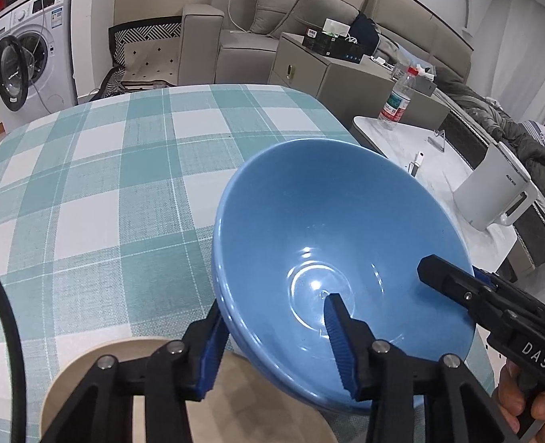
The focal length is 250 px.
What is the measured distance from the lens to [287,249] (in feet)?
0.580

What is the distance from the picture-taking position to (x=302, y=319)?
159mm

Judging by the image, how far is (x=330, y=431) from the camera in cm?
10.2

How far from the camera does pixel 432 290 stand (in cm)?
14.3

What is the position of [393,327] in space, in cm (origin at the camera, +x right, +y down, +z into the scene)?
(8.9, 7.7, 15.3)

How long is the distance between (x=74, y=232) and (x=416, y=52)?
2.826 meters

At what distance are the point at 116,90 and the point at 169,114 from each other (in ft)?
4.557

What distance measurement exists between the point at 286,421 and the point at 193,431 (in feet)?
0.210

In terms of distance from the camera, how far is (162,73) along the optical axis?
1.425 metres

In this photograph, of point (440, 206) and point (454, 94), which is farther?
point (454, 94)

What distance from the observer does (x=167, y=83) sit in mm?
1314

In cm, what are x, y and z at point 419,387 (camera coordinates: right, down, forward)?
(5.1, 5.7, 5.9)

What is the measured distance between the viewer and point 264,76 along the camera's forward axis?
44.94 inches

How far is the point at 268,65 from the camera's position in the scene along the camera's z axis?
3.558 ft

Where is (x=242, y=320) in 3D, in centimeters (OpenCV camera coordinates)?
(-1.1, 3.6, 8.4)

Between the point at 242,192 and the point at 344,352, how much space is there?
0.095m

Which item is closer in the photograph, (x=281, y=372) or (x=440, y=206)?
(x=281, y=372)

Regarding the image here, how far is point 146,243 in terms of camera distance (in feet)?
0.657

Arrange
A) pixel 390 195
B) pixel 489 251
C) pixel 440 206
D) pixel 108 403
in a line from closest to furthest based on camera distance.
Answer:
pixel 108 403
pixel 440 206
pixel 390 195
pixel 489 251

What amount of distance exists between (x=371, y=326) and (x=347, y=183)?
111mm

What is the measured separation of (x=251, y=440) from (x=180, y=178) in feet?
0.831

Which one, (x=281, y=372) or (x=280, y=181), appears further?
(x=280, y=181)

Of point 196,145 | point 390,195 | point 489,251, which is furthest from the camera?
point 489,251
